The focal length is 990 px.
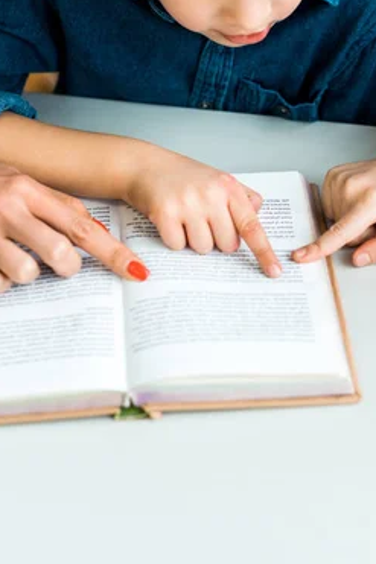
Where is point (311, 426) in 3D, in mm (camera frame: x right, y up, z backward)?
(93, -108, -746)

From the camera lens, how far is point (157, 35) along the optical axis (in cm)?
102

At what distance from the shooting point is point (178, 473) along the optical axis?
72cm

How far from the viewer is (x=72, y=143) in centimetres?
94

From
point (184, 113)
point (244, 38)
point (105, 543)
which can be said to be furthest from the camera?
point (184, 113)

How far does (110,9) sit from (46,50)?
95 millimetres

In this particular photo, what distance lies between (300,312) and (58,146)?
300mm

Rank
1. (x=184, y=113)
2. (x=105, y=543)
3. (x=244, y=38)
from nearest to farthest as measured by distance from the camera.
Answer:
1. (x=105, y=543)
2. (x=244, y=38)
3. (x=184, y=113)

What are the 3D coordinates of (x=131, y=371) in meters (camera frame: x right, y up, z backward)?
(-0.04, -0.07, -0.75)

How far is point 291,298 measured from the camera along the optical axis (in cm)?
81

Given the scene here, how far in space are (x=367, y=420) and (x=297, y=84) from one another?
455mm

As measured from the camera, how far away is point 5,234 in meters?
0.85

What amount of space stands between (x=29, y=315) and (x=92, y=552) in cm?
21

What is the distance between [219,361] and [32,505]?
169 millimetres

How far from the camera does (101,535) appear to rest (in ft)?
2.25

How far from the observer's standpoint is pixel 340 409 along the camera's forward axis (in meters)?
0.76

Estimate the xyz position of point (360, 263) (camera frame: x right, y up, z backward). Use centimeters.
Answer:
(15, 2, -87)

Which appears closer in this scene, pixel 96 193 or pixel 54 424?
pixel 54 424

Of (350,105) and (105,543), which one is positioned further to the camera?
(350,105)

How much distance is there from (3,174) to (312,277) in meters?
0.29

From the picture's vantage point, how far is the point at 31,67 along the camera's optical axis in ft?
3.44

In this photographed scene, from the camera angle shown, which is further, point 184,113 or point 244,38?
point 184,113

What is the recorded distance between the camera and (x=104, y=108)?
41.0 inches
